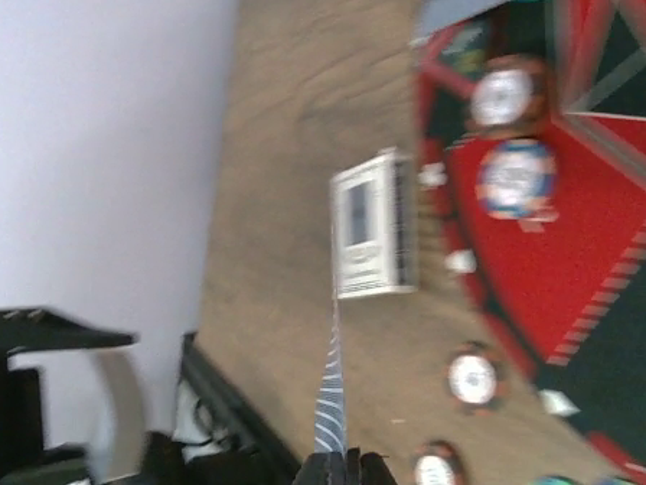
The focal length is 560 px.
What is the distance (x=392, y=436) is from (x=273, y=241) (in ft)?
0.787

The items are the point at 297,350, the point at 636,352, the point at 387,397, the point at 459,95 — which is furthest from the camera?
the point at 297,350

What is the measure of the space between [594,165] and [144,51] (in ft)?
1.916

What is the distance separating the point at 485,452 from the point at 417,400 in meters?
0.061

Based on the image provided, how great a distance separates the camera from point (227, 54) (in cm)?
73.6

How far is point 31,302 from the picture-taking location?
2.224ft

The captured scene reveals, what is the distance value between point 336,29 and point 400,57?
100 mm

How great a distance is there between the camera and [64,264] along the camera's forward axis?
68.8cm

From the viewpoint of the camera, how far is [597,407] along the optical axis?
0.238 meters

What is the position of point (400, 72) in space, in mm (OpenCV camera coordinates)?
(52, -114, 387)

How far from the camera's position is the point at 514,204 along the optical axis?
28.1 centimetres

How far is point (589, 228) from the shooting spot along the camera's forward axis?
0.250 metres

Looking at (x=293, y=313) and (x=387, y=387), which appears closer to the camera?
(x=387, y=387)

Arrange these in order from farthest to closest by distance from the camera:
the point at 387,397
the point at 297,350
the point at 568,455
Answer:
the point at 297,350 > the point at 387,397 > the point at 568,455

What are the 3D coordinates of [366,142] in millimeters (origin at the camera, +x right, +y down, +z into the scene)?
(32, -73, 416)

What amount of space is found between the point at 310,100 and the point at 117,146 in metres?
0.308

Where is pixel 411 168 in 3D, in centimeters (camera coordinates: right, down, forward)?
(5.7, -4.8, 36.6)

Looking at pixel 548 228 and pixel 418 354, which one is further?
pixel 418 354

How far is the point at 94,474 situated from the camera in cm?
26.3

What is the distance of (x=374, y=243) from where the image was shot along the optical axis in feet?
1.198

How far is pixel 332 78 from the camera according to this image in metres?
0.468

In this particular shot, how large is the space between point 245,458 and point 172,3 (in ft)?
1.739

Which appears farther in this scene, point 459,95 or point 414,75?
point 414,75
